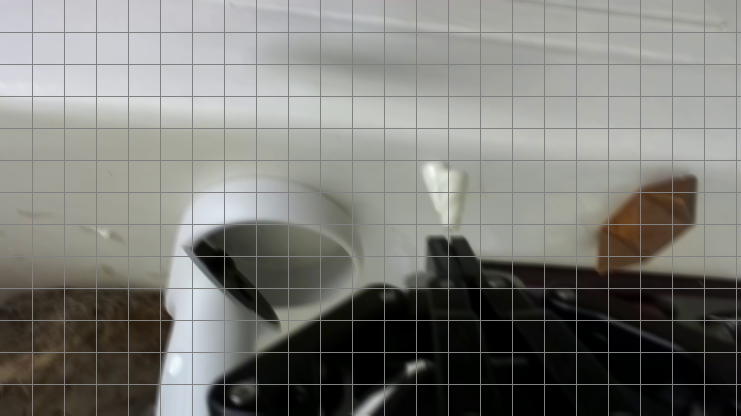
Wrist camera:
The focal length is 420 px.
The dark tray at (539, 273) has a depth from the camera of 11 inches.
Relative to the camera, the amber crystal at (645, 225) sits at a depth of 9 inches.
